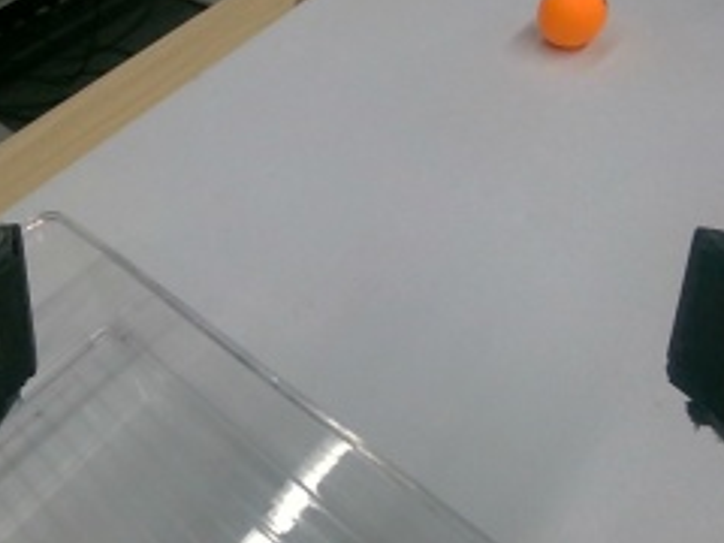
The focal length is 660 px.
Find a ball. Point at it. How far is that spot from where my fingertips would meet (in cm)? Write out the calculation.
Where the fingertips would meet: pixel (348, 248), depth ~ 11.4 cm
Ball: pixel (574, 13), depth ~ 39.0 cm
Forward = object depth - fingertip depth = 39.0 - 11.4 = 27.6 cm
Right of the fingertips ~ 15.9 cm
Down from the fingertips ~ -12.2 cm
Total distance = sqrt(forward**2 + right**2 + down**2) = sqrt(27.6**2 + 15.9**2 + (-12.2)**2) = 34.1 cm
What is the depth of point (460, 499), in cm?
23.8
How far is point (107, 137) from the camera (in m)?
0.460
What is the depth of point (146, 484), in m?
0.259
